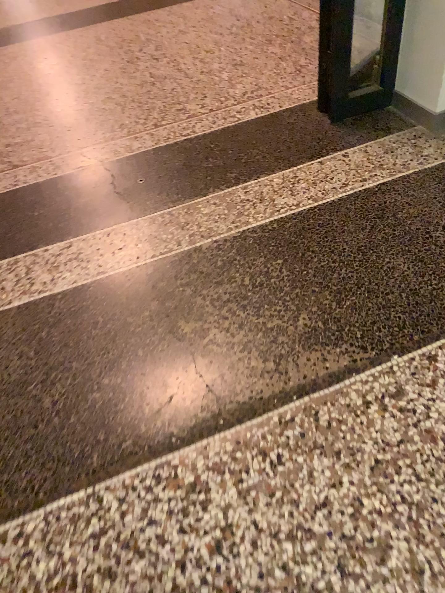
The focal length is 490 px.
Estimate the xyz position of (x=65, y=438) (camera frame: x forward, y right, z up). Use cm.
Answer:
(131, -42, -39)

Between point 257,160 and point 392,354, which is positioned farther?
point 257,160

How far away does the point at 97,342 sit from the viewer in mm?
1538

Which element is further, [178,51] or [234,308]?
[178,51]

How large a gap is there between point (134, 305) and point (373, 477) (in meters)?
0.89

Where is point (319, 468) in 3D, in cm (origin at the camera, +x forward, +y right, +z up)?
(118, 24, -43)

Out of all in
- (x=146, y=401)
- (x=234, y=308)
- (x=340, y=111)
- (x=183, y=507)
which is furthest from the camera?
(x=340, y=111)

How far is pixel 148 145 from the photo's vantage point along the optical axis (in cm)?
243

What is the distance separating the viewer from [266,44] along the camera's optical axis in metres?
3.21

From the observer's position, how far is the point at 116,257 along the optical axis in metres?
1.83

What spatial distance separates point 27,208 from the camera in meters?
2.15

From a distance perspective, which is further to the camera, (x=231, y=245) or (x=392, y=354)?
(x=231, y=245)

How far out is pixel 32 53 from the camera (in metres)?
3.68

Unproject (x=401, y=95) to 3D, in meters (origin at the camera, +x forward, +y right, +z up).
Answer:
(2.28, 0.83, 0.90)

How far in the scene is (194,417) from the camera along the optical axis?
1.32 meters

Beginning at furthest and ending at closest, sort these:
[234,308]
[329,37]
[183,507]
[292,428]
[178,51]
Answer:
[178,51], [329,37], [234,308], [292,428], [183,507]

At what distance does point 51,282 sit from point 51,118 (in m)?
1.45

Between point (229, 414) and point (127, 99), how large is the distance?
2.19m

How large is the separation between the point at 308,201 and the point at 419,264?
52cm

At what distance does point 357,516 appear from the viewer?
1.10 metres

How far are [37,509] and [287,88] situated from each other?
7.88 feet

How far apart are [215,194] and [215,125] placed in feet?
2.11

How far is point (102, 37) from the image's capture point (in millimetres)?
3748
